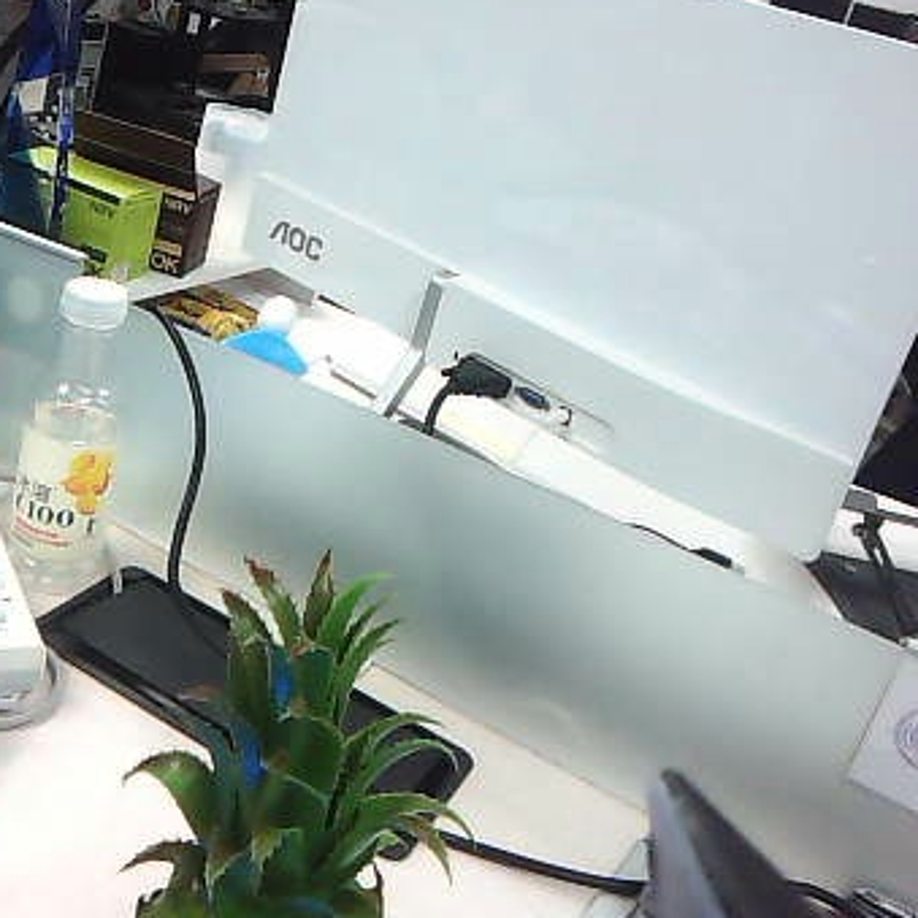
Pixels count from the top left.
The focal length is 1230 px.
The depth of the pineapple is 34.4 cm.
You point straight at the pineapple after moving 0.4 cm right and 23.4 cm down.
